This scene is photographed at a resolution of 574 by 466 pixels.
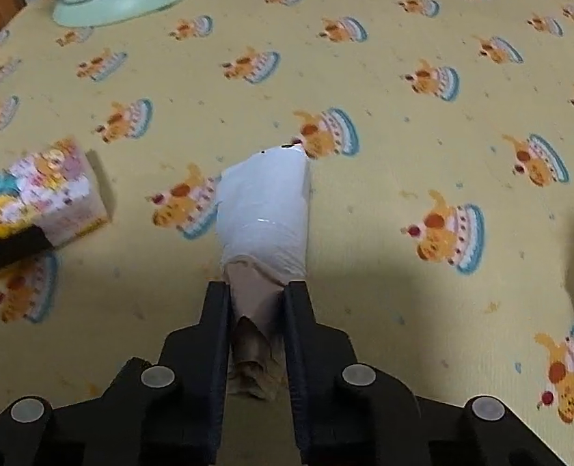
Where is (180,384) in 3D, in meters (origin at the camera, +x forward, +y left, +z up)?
(0.077, 0.020, -0.030)

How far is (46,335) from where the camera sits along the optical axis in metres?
0.15

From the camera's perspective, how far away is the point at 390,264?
0.556 feet

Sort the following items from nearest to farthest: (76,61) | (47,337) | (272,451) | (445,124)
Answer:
(272,451)
(47,337)
(445,124)
(76,61)

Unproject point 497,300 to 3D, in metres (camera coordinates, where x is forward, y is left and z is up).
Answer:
(0.156, -0.086, -0.029)

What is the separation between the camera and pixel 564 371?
0.13 meters

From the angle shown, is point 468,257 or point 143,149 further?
point 143,149

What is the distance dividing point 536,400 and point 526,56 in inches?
9.65

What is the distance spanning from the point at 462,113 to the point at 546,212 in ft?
0.26

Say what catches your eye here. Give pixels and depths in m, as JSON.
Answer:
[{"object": "white plastic bag", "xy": [265, 211], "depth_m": 0.150}, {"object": "beige folded cloth", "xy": [255, 300], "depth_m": 0.118}, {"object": "yellow cake-print tablecloth", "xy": [395, 102], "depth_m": 0.230}]

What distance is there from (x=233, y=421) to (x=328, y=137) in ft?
0.47

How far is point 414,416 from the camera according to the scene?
69 millimetres

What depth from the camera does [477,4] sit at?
310 millimetres

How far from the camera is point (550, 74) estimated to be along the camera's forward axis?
245 mm

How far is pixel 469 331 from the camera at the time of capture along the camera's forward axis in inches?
5.88

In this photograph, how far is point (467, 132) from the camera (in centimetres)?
21.3

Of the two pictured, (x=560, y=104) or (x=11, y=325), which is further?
(x=560, y=104)

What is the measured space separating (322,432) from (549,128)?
228 mm
